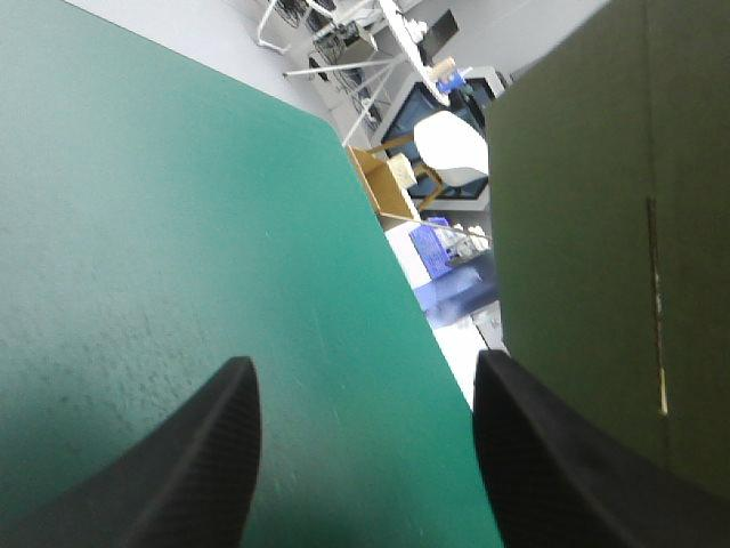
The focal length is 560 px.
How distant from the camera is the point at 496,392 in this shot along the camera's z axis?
3.97 inches

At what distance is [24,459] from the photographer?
0.264m

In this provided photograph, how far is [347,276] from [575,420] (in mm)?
570

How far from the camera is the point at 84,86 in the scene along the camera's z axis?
432 mm

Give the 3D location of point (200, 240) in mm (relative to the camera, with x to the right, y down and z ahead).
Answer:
(-131, -5, 460)

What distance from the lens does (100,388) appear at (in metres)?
0.317

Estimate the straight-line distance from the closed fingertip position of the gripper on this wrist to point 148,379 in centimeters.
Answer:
26.7

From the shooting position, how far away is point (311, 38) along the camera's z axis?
398.0 centimetres

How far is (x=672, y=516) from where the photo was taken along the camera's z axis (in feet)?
0.203

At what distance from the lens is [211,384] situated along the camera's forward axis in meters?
0.102

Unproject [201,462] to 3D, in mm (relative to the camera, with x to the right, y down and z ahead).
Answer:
(-23, 32, 83)

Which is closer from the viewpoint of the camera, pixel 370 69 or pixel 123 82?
pixel 123 82

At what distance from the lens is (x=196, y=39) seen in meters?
2.539

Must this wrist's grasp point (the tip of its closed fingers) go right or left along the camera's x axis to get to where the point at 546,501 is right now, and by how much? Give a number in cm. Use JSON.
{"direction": "right", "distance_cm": 2.4}

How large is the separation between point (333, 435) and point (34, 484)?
0.821ft

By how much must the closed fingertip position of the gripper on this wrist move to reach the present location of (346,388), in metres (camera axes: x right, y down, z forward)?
(-0.015, 0.102, 0.407)

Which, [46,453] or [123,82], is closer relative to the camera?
[46,453]

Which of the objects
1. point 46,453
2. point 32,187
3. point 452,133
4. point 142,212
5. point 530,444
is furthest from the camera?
point 452,133

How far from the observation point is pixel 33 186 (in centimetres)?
34.5

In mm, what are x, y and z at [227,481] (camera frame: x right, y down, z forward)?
(-22, 40, 96)

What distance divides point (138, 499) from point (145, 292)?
331mm

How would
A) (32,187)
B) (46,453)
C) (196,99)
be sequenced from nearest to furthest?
(46,453), (32,187), (196,99)

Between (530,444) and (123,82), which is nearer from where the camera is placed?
(530,444)

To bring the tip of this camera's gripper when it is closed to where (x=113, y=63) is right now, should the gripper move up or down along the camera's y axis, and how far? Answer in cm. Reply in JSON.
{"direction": "up", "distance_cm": 18.5}

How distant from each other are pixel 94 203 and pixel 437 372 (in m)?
0.475

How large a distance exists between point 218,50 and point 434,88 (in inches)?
51.61

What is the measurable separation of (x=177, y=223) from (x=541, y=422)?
400mm
